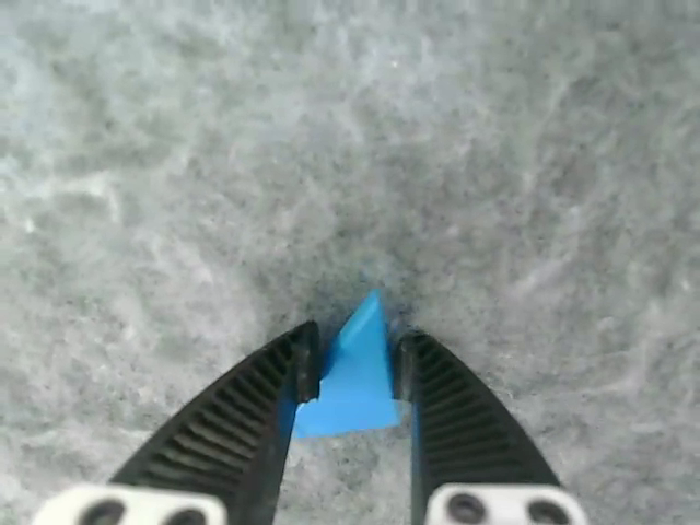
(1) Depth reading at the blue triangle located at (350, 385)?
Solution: About 11.6cm.
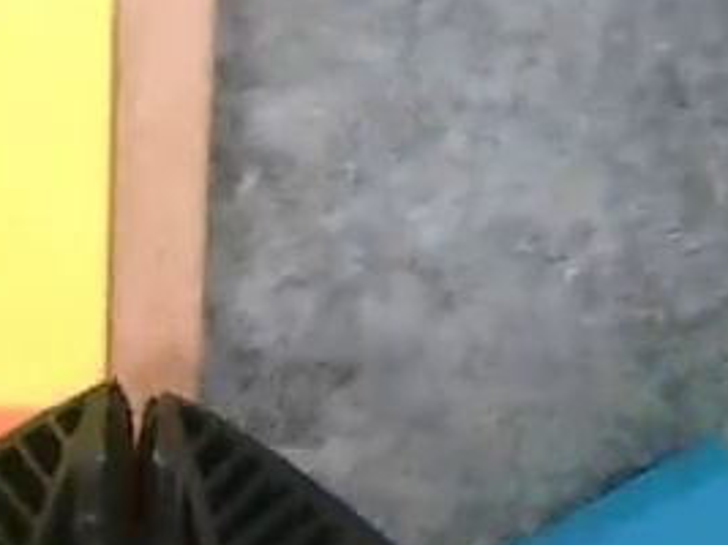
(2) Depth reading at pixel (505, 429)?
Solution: About 15.1cm.
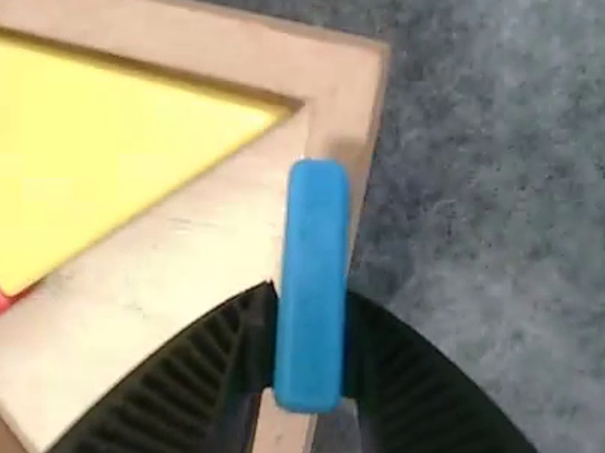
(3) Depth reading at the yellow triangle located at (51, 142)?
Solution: About 14.1cm.
